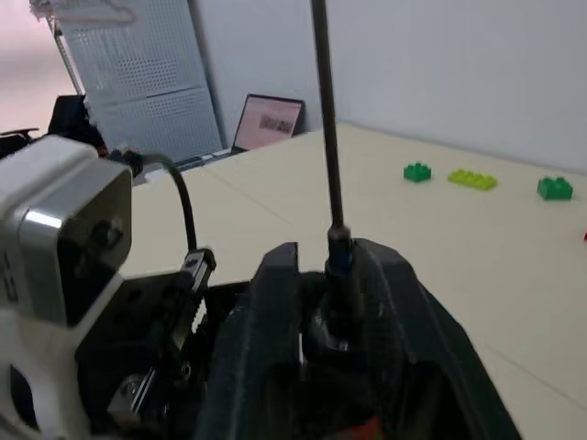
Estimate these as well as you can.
Estimate how far from the lens the spot at pixel (x=531, y=193) is.
492 mm.

What's the z-distance of the spot at pixel (x=415, y=141) from the camera?
745 mm.

Could you tell me how far apart the spot at pixel (x=176, y=371) and the spot at pixel (x=415, y=141) really are?
730 mm.

What is the direct line distance between the spot at pixel (x=428, y=324) and the spot at pixel (x=38, y=191)?
98 mm.

how far away is the spot at pixel (x=260, y=304) from the camera in this shot
68 mm.

